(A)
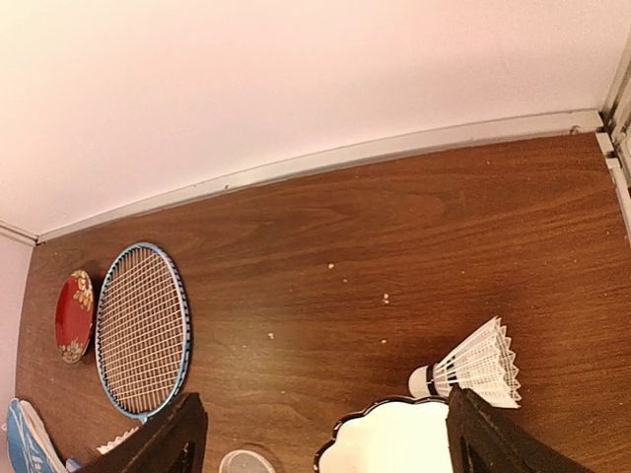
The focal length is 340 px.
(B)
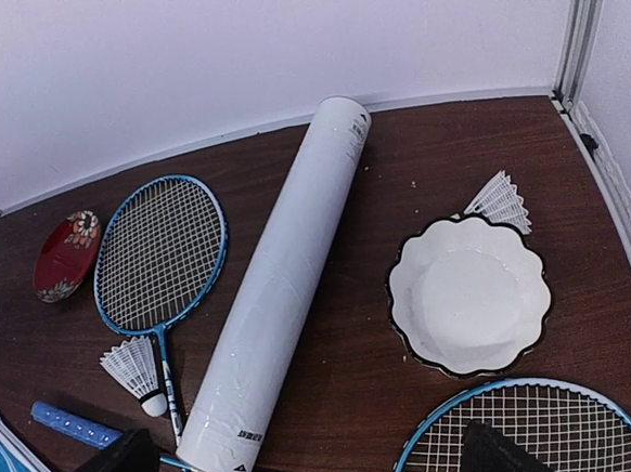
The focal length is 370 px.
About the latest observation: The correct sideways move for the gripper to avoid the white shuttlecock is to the right.
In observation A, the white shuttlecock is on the right.
